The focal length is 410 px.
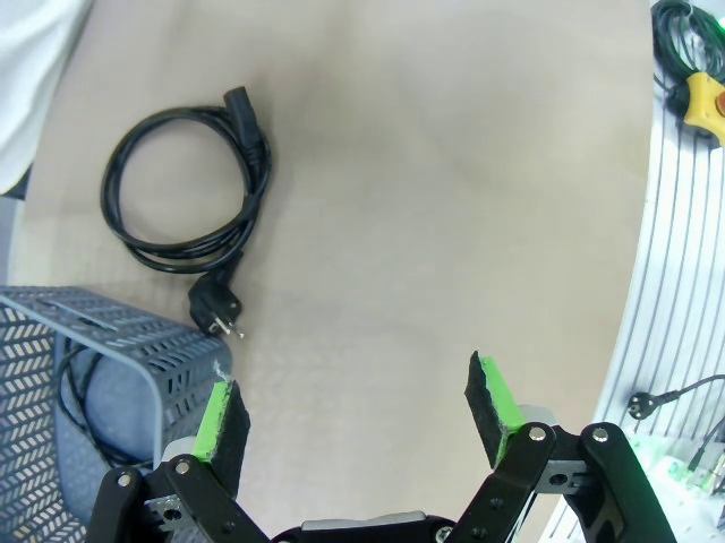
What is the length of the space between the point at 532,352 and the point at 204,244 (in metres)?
0.27

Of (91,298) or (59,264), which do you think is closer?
(91,298)

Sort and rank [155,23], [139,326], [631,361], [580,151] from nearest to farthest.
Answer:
1. [139,326]
2. [580,151]
3. [155,23]
4. [631,361]

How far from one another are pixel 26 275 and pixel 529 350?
0.50 meters

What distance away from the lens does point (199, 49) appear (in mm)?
312

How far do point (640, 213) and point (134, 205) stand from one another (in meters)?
0.44

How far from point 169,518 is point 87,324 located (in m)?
0.20

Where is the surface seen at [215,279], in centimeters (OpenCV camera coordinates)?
(-11.3, 0.2, 30.0)

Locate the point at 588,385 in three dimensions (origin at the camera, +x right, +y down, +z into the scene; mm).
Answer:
(186, 89, 298)

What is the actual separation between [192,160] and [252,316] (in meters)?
0.14

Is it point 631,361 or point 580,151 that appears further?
point 631,361

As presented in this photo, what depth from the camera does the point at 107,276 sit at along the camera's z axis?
32.9cm

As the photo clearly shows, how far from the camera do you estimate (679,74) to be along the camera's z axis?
1.279 feet

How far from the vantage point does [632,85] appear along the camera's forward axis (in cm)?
28.3

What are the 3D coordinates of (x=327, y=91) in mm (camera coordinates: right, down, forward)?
(-29, -149, 305)

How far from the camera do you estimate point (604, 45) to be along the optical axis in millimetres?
283

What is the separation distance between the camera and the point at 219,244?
1.002 feet

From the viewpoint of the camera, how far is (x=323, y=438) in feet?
1.04

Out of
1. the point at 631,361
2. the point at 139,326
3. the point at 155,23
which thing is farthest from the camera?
the point at 631,361

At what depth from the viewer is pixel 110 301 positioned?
0.32 meters

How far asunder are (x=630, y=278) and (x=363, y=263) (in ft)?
0.73

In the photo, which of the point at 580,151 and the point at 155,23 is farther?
the point at 155,23

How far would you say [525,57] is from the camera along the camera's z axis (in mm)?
290
